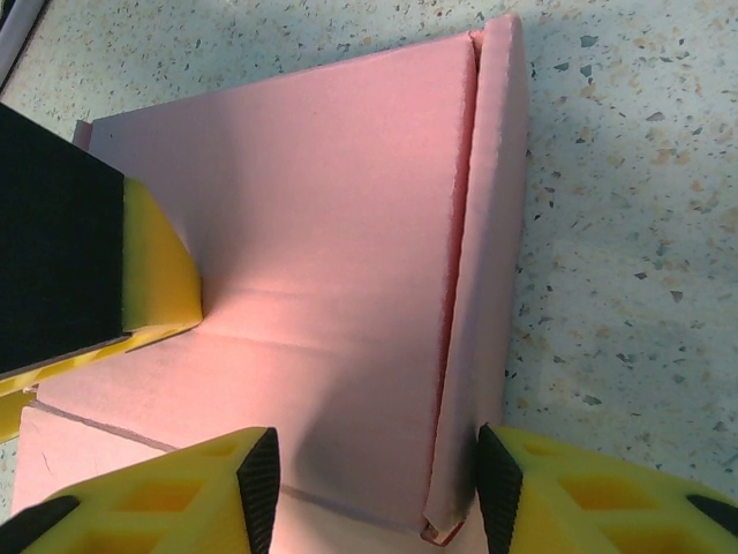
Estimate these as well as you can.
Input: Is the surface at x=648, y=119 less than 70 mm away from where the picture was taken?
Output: nope
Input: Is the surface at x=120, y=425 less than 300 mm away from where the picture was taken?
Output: yep
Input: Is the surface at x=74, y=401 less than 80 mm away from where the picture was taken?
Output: nope
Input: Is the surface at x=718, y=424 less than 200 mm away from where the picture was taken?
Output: yep
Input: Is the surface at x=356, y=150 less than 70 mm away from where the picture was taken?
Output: nope
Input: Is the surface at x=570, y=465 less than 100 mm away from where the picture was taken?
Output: yep
